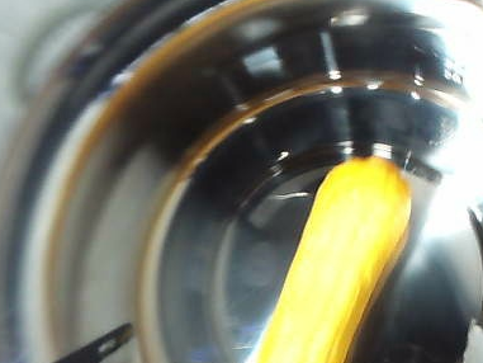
[request] Is my end effector aligned on the yellow corn inside 5 cm? Return a boolean.
[reply] true
